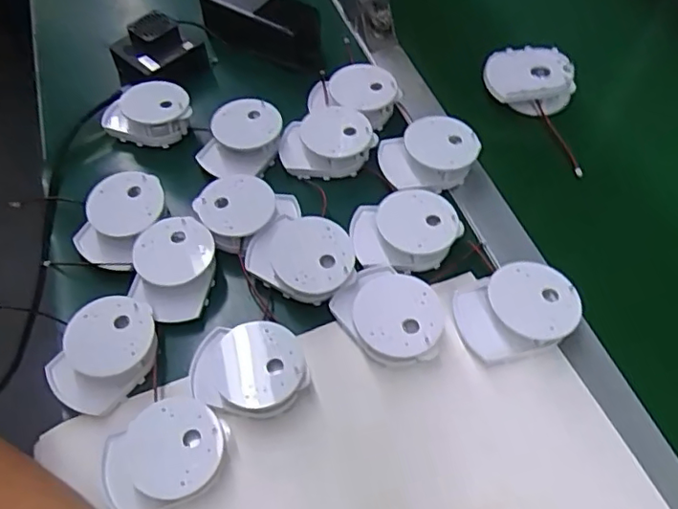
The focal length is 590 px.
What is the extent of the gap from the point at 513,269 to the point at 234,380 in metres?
0.221

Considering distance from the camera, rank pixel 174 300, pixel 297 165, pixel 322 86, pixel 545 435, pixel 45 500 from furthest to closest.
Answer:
1. pixel 322 86
2. pixel 297 165
3. pixel 174 300
4. pixel 545 435
5. pixel 45 500

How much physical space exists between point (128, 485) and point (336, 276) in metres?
0.201

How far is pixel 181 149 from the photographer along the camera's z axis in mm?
556

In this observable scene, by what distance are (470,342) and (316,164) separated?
20.6cm

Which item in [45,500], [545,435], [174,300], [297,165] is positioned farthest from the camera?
[297,165]

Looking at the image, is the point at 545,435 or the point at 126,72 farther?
the point at 126,72

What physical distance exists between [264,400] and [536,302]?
0.205m

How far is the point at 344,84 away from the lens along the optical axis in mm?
570

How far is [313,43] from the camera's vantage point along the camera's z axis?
2.089 ft

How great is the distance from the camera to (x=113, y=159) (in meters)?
0.558

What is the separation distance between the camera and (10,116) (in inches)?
61.03

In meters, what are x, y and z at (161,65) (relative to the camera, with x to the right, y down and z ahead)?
(-0.180, -0.192, 0.583)

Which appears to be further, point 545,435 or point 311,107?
point 311,107

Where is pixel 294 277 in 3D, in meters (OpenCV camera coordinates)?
(-0.034, 0.018, 0.438)

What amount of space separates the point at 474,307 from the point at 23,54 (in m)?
1.480

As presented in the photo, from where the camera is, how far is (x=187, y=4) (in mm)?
847

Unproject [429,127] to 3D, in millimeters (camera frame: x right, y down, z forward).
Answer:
(81, -113, 530)

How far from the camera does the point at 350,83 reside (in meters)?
0.568

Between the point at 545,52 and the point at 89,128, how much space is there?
45.1 cm

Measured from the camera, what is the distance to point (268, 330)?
41.4cm

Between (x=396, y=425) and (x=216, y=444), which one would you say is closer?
(x=216, y=444)

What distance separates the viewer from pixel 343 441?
41.4 centimetres
